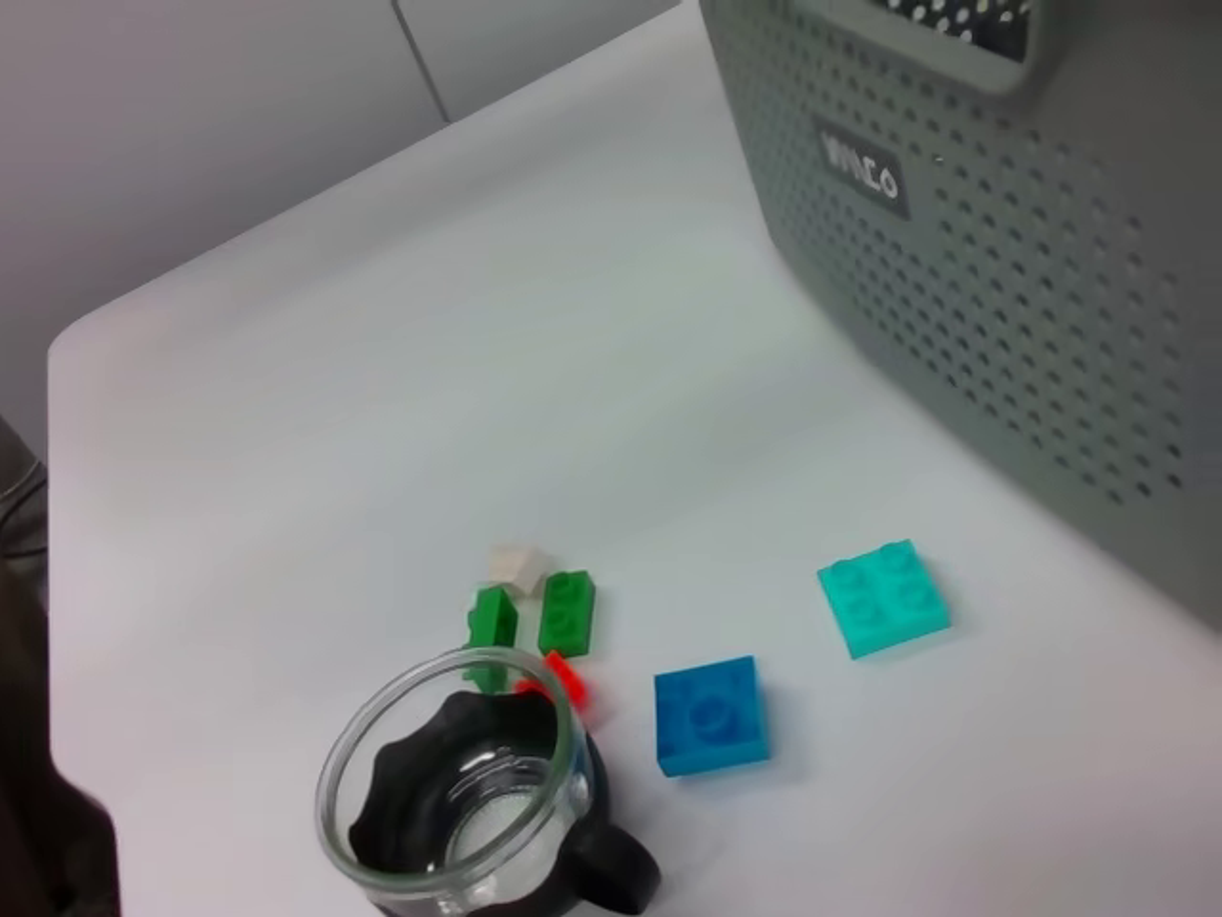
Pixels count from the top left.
How far off is the teal block at (884,597) from whoever took this picture?
About 36.1 cm.

Quick check: width of the teal block at (884,597)?
About 3.2 cm.

Estimate how far from the lens the grey-green storage bin at (986,172) is.
About 29.7 cm.

